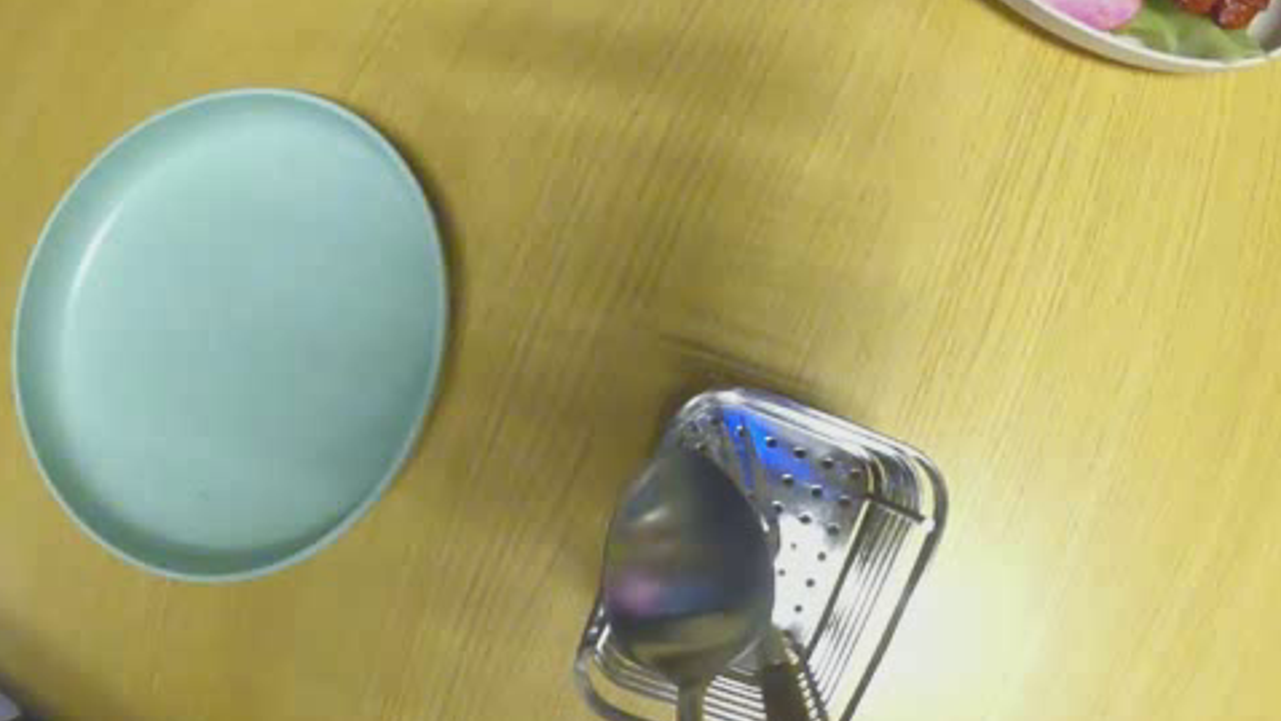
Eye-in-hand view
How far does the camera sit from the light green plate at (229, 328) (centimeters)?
30.6 centimetres

